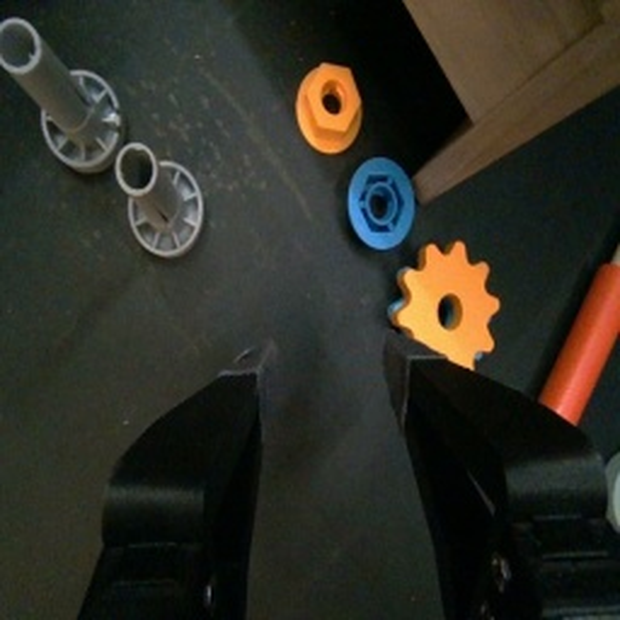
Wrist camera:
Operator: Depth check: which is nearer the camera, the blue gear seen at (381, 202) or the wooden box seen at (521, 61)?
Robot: The wooden box
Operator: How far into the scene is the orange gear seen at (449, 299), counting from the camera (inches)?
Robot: Approximately 7.3 inches
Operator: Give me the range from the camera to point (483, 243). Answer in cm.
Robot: Approximately 20.1 centimeters
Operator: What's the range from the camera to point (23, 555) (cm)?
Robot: Approximately 16.3 centimeters
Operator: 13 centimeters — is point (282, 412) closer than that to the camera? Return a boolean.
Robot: False
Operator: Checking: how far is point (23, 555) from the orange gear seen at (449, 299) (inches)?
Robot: Approximately 8.3 inches
